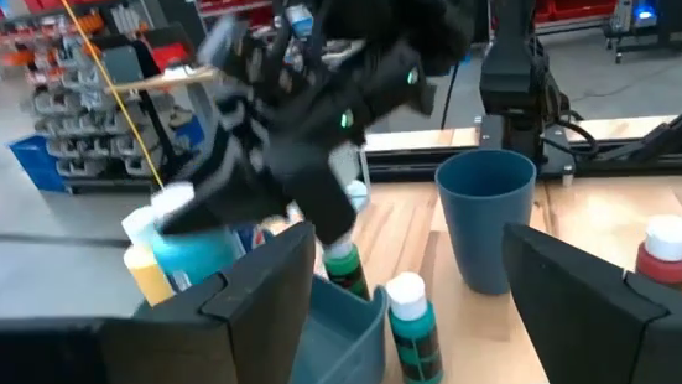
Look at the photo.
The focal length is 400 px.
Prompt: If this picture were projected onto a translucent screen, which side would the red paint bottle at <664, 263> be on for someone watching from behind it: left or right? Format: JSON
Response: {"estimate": "left"}

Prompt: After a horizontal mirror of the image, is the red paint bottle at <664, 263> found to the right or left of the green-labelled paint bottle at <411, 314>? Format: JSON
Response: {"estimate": "left"}

